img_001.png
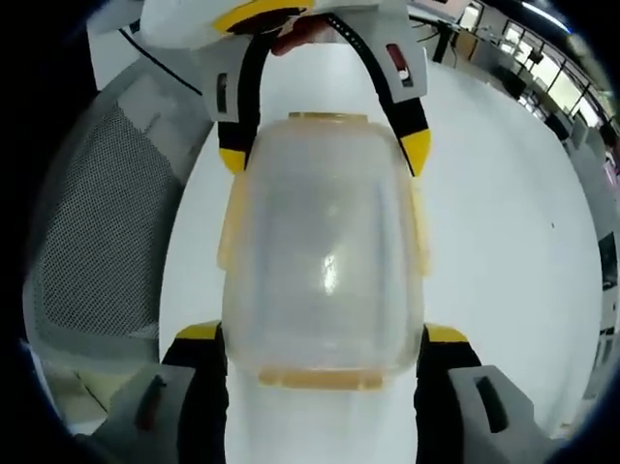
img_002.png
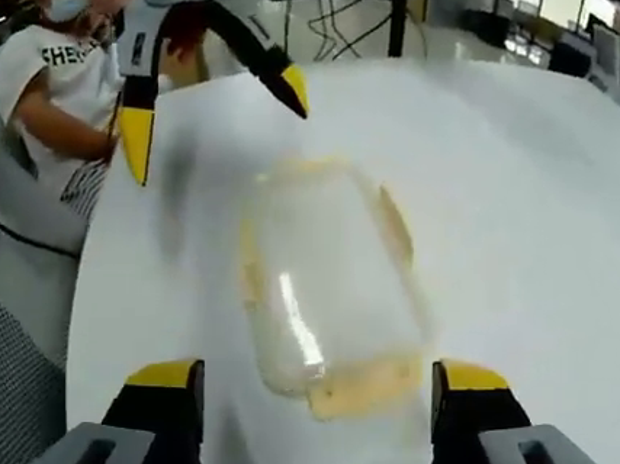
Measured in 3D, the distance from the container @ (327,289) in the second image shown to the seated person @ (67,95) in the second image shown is 29 inches.
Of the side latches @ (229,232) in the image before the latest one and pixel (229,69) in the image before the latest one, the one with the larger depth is the side latches @ (229,232) in the image before the latest one.
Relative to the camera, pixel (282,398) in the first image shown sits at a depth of 5 inches.
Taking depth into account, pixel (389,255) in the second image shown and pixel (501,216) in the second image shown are 5 inches apart.
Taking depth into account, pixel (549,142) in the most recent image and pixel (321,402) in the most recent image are 16 inches apart.
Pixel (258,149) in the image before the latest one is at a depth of 5 inches.
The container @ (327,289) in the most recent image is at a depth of 8 inches.
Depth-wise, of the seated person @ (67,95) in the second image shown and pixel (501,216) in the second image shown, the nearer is pixel (501,216) in the second image shown.
